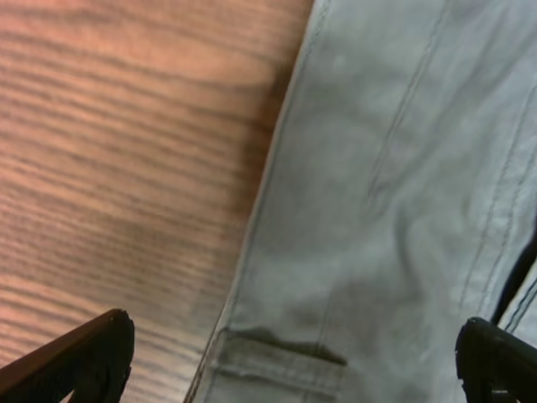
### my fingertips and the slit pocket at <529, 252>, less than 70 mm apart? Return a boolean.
False

